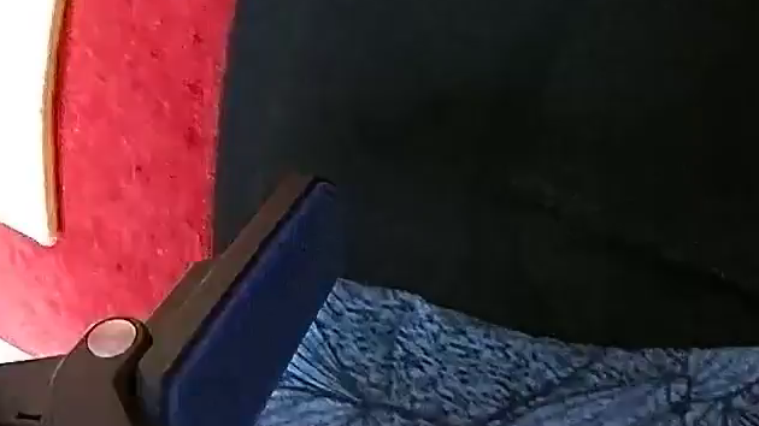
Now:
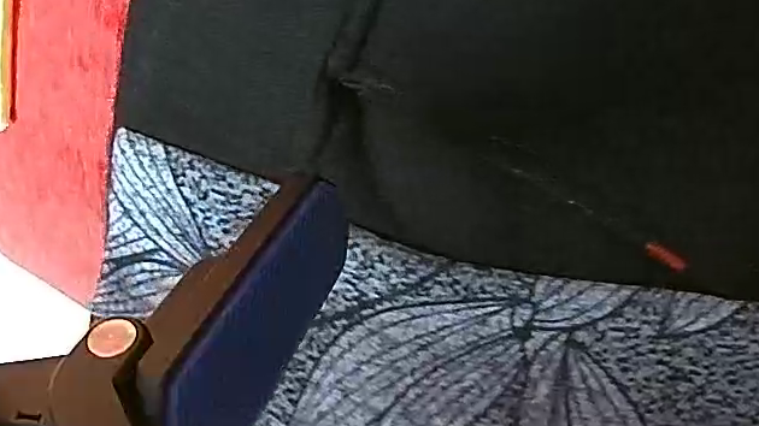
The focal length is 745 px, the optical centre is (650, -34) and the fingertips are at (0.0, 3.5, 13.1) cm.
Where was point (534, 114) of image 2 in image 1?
[677, 196]
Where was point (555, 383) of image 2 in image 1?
out of view
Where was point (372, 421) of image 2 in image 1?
out of view
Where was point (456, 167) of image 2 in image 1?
[595, 252]
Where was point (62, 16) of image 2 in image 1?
[114, 122]
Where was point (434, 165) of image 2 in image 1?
[575, 254]
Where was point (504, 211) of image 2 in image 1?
[646, 289]
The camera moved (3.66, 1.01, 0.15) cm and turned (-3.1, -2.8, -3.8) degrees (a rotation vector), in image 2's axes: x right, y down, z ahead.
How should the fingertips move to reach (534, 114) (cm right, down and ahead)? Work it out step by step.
Match in image 1: (677, 196)
Lens distortion: small
Corrected for the turn = (677, 196) rotated by (3.1, 2.8, 3.8) degrees = (699, 156)
Disparity in x = 699 - 534 = 165 px
Pixels from centre = 699 - 650 = 49 px
Depth = (focal length * move right - pixels from centre * move ahead) / disparity = (745 * 3.66 - 49 * 0.15) / 165 = (2726.7 - 7.35) / 165 = 2719.35 / 165 = 16.5 cm
Right of the camera = (x - centre x) * depth / focal length = (534 - 650) * 16.5 / 745 = -2.6 cm
Down from the camera = (y - centre y) * depth / focal length = (114 - (-34)) * 16.5 / 745 = 3.3 cm
From the fingertips = (right, down, depth) - fingertips = (-2.6, 3.3, 16.5) - (0.0, 3.5, 13.1) = (-2.6, -0.2, 3.4) cm
Would closing now pinch that exact spot? no
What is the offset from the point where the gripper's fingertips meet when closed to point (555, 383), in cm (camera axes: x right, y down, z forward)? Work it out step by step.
Match in image 1: out of view, so can't triangulate
Depth by eye ≈ 14.6 cm
Right of the camera ≈ -2.1 cm
Down from the camera ≈ 9.3 cm
From the fingertips = (right, down, depth) - fingertips = (-2.1, 9.3, 14.6) - (0.0, 3.5, 13.1) = (-2.1, 5.8, 1.5) cm
Would closing now pinch that exact spot? no
